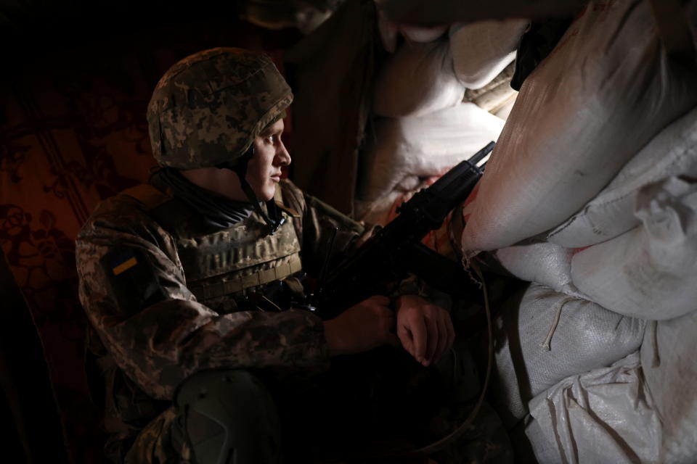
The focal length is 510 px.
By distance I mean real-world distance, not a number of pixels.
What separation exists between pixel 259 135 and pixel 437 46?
0.56m

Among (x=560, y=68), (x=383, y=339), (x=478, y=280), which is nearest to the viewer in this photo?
(x=560, y=68)

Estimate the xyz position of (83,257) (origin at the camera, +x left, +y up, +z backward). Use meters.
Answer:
(0.47, -0.05, -0.90)

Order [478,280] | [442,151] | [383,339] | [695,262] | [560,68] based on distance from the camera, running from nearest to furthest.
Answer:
1. [695,262]
2. [560,68]
3. [383,339]
4. [478,280]
5. [442,151]

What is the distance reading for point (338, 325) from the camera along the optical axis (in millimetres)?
884

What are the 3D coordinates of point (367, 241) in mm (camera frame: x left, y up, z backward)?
(-42, -21, -1160)

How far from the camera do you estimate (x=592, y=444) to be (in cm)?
82

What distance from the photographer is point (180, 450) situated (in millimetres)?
801

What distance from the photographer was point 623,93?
0.61 metres

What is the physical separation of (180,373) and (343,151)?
0.87 meters

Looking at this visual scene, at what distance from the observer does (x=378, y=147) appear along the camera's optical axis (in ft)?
4.85

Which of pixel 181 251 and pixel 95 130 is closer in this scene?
pixel 181 251

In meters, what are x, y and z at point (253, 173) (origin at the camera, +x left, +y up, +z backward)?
(0.19, 0.12, -1.03)

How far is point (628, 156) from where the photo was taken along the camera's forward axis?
68 centimetres

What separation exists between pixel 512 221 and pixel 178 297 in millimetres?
581

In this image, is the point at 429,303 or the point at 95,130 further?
the point at 95,130

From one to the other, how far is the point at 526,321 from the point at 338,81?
0.87 metres

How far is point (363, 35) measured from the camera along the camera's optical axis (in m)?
1.41

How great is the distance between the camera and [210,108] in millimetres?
954

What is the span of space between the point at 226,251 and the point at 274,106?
1.02 ft

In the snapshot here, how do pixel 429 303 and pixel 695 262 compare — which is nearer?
pixel 695 262

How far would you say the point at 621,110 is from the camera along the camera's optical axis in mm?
619

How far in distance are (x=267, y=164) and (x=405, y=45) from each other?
0.62m
